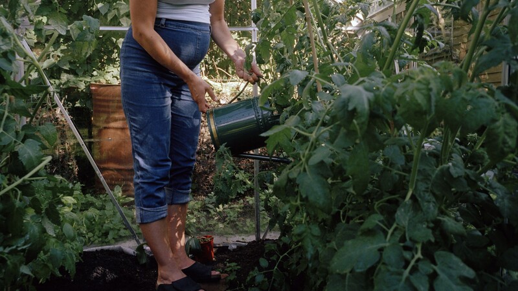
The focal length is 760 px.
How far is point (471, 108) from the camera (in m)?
1.70
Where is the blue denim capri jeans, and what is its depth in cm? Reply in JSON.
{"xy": [161, 117], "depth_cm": 284.9}
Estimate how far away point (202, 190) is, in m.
4.80
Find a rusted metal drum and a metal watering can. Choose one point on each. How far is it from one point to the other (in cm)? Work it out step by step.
Rusted metal drum: pixel (111, 138), depth: about 466.2 cm
Metal watering can: pixel (242, 127), depth: about 301.4 cm
Gap across the image: about 83.7 cm
Depth gap = 466.2 - 301.4 = 164.8 cm
Distance = sqrt(gap across the image^2 + depth gap^2) = sqrt(83.7^2 + 164.8^2) = 184.8 cm
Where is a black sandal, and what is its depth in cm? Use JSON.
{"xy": [201, 273], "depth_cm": 305.4}
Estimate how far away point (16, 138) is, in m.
2.15
